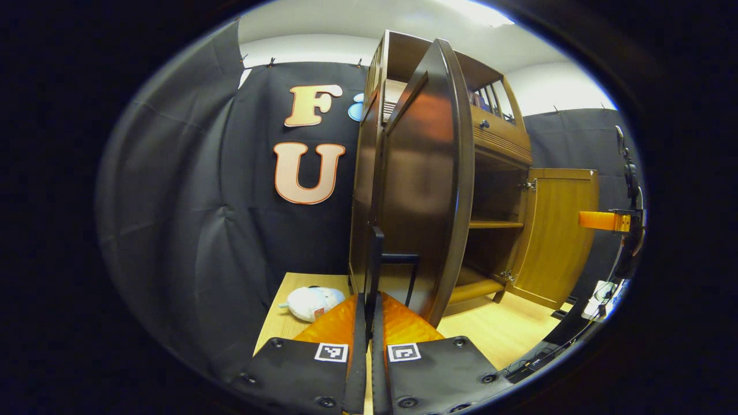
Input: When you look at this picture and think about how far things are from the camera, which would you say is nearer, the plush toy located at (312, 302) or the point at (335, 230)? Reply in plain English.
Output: In this photo, of the plush toy located at (312, 302) and the point at (335, 230), the one closer to the camera is the plush toy located at (312, 302).
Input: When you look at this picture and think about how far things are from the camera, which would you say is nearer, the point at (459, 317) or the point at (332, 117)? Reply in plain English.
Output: In this photo, of the point at (459, 317) and the point at (332, 117), the one closer to the camera is the point at (459, 317).
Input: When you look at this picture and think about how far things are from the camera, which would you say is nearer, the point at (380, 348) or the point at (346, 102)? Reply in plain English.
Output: In this photo, of the point at (380, 348) and the point at (346, 102), the one closer to the camera is the point at (380, 348).
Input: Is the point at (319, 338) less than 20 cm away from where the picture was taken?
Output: yep
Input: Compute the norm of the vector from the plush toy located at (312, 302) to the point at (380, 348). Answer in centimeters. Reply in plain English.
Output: In the real scene, the plush toy located at (312, 302) and the point at (380, 348) are separated by 49.7 cm, point to point.
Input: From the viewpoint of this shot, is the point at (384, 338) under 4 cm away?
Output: nope
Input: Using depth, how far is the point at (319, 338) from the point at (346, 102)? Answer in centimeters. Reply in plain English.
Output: The direct distance between the point at (319, 338) and the point at (346, 102) works out to 104.8 cm.
